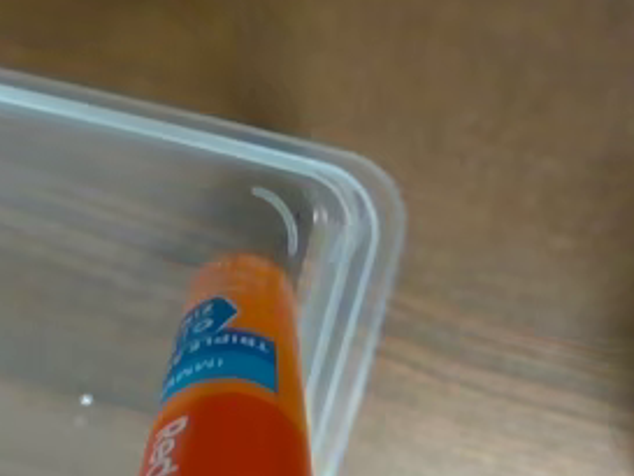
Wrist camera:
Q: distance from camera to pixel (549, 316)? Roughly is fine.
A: 33 cm
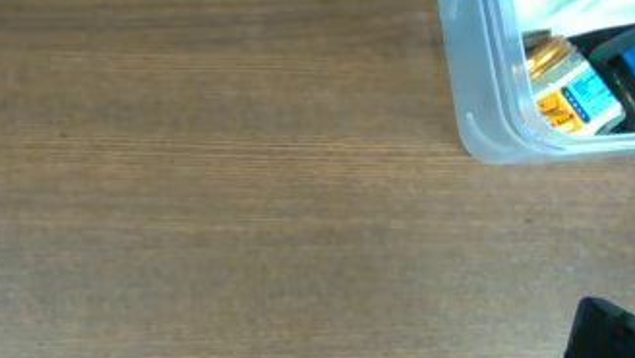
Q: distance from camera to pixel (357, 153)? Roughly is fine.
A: 34 cm
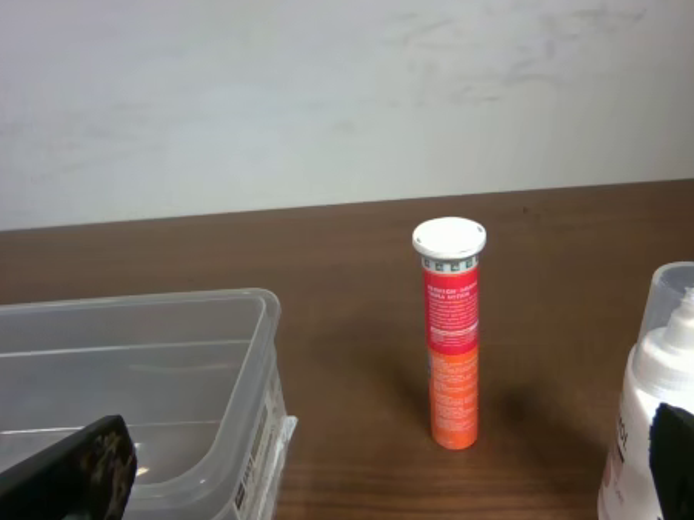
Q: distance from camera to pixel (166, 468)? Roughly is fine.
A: 31 cm
